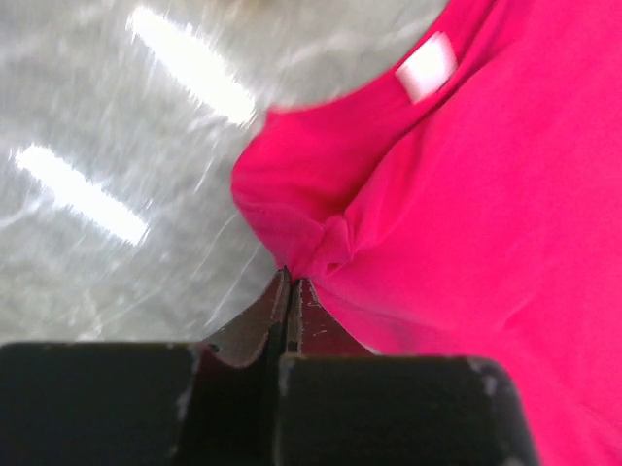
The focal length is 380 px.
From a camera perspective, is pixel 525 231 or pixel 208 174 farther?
pixel 525 231

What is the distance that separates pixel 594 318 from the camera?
28.8 cm

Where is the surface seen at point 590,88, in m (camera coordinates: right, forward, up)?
(0.183, 0.245, 0.096)

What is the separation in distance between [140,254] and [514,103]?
9.47 inches

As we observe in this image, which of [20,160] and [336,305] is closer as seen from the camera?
[20,160]

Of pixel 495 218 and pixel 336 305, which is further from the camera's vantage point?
pixel 495 218

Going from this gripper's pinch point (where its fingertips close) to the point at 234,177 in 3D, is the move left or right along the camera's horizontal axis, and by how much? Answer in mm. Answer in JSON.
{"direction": "left", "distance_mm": 35}

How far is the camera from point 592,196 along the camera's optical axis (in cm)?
26.6

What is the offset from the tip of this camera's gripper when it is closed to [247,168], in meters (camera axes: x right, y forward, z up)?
(-0.028, 0.059, 0.054)

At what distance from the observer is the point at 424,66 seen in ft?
0.70

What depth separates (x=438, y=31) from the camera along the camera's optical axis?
218 millimetres

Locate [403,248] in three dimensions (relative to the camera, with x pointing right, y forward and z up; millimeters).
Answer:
(59, 237, -8)

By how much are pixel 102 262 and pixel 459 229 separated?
0.700 ft

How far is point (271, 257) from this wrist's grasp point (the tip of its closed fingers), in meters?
0.08

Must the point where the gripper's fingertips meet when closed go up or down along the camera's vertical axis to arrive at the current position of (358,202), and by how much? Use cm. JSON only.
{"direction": "up", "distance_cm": 3.7}

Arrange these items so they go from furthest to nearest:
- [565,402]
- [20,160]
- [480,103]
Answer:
[565,402] → [480,103] → [20,160]

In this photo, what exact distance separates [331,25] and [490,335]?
0.23 meters

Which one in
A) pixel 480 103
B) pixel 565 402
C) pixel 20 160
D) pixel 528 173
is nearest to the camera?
pixel 20 160

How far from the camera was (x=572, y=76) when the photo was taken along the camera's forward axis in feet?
0.79

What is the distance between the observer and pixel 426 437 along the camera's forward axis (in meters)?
0.03

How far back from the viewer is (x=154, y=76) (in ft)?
0.62

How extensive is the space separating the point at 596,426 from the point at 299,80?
344mm

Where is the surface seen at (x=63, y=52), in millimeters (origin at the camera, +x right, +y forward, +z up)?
(-115, 176, 86)

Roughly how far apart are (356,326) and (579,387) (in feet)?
0.66

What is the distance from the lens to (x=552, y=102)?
0.24 metres

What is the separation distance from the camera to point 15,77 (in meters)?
0.17

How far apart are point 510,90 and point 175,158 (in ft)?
0.67
